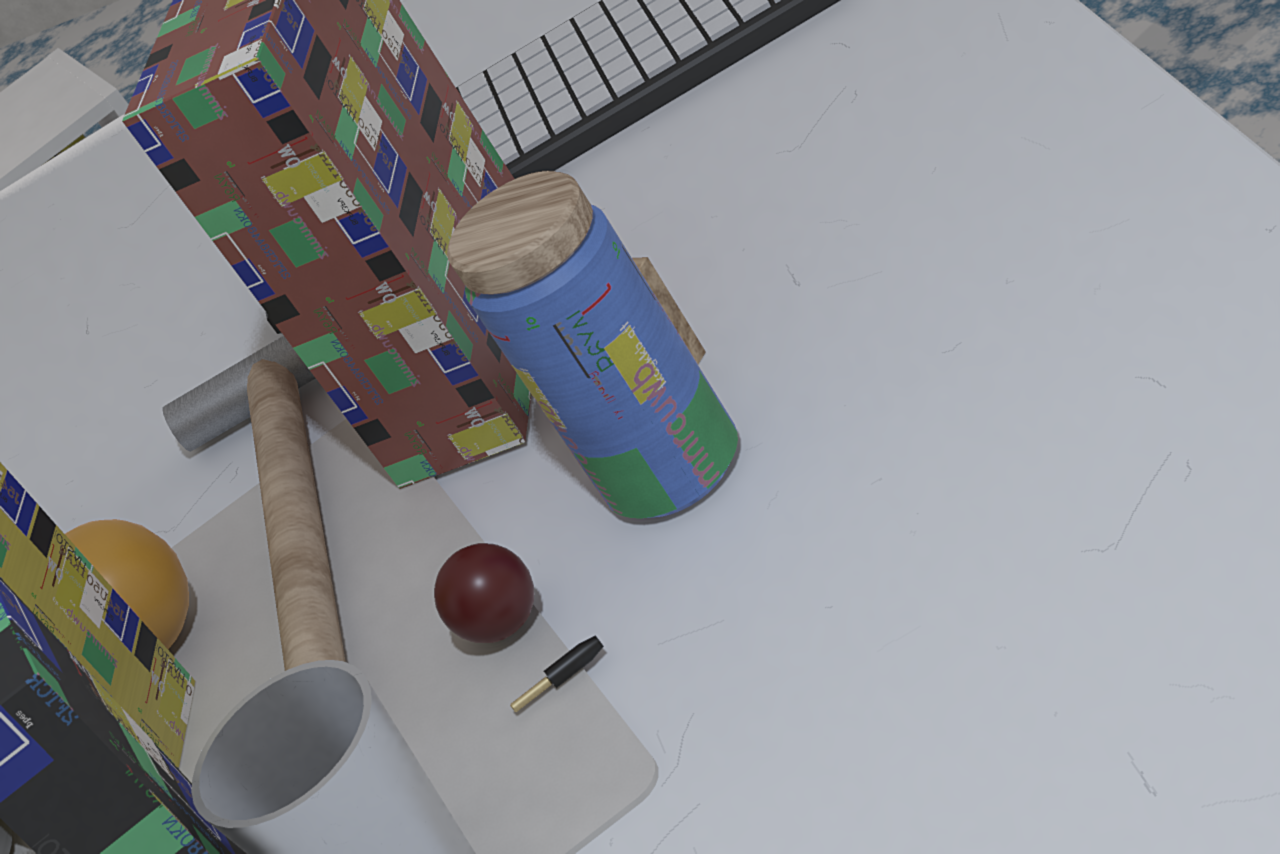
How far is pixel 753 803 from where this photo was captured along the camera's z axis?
2.496 ft

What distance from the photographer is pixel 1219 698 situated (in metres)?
0.698

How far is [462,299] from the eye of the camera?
973 millimetres

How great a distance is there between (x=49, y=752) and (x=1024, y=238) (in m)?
0.451

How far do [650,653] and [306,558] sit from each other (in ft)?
0.619

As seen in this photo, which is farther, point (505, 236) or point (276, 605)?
point (276, 605)

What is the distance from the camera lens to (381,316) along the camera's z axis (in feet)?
3.093

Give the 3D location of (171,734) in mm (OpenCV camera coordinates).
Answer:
(-197, 129, 934)

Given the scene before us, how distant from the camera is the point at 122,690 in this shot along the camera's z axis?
912 mm

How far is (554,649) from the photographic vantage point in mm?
869

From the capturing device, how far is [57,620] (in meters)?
0.887

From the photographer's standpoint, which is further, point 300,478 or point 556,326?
point 300,478

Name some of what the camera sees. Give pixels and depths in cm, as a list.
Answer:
- box [341, 208]: 90.9 cm
- ball [484, 593]: 86.3 cm

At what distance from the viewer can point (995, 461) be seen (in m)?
0.830

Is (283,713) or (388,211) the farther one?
(388,211)

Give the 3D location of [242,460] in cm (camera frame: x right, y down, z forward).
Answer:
(-19.7, 1.7, 109.9)

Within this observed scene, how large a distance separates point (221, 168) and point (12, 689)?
28.5 cm

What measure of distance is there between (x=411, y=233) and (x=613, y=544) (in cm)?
16.2
